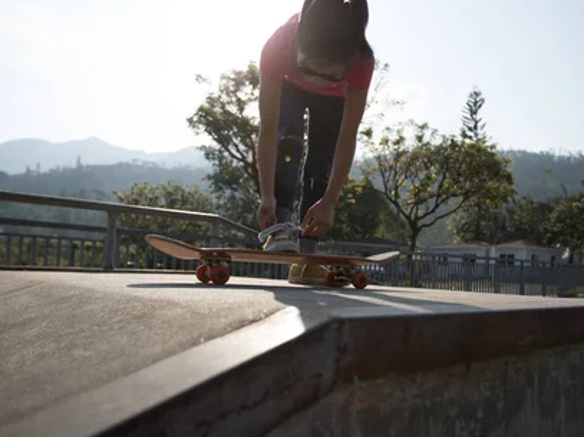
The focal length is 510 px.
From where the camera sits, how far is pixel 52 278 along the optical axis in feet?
9.11

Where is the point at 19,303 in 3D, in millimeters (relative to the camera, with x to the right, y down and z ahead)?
(-1146, 359, 2222)

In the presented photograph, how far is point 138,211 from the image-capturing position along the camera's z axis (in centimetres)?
560

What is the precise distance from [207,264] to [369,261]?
1066mm

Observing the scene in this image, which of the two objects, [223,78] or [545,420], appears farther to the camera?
[223,78]

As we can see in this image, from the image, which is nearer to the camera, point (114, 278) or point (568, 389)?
point (568, 389)

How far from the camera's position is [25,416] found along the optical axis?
3.19ft

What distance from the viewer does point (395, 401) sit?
137cm

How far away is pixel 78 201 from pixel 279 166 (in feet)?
8.23

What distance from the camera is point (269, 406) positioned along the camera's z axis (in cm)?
108

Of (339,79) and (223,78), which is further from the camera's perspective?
(223,78)

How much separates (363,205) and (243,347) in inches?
1972

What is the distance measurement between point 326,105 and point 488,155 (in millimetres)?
26061

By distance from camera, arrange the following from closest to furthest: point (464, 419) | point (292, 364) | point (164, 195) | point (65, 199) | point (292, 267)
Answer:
1. point (292, 364)
2. point (464, 419)
3. point (292, 267)
4. point (65, 199)
5. point (164, 195)

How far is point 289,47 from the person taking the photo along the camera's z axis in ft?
10.9

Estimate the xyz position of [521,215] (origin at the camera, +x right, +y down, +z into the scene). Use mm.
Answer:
(34179, -447, 74558)

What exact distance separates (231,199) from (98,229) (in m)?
39.8

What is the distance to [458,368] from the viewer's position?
5.16 feet

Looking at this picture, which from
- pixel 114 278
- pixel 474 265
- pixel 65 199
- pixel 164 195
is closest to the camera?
pixel 114 278

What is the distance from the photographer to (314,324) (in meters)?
1.19

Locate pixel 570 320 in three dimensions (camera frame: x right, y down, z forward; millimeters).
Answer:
(1147, 419, 2030)

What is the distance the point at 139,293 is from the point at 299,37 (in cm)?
183

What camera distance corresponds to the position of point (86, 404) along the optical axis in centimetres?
94
